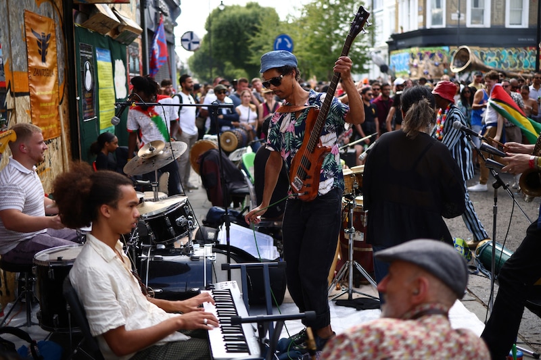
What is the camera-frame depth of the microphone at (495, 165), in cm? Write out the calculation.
Edge pixels: (485, 161), (502, 168)
Actual span parallel to the image plane: about 12.5 cm
Span in the image = sqrt((502 - 485)^2 + (168 - 161)^2) = 18 px
Focal length: about 630 px
Distance = focal length * actual span / span in the image = 630 * 12.5 / 18 = 437.5 cm
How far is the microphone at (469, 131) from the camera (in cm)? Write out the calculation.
Edge pixels: (453, 122), (482, 137)
Actual span parallel to the image plane: about 24.1 cm
Span in the image = sqrt((482 - 453)^2 + (137 - 122)^2) = 33 px
Distance = focal length * actual span / span in the image = 630 * 24.1 / 33 = 460.1 cm
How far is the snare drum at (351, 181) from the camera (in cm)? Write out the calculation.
Edge pixels: (352, 167), (352, 192)
Actual span parallel to the image plane: about 23.8 cm
Span in the image = 192 - 167 = 25 px
Distance = focal length * actual span / span in the image = 630 * 23.8 / 25 = 599.8 cm
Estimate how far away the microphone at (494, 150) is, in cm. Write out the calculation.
Edge pixels: (481, 144), (505, 156)
Actual span parallel to the image plane: about 17.8 cm
Span in the image = sqrt((505 - 481)^2 + (156 - 144)^2) = 27 px
Distance = focal length * actual span / span in the image = 630 * 17.8 / 27 = 415.3 cm
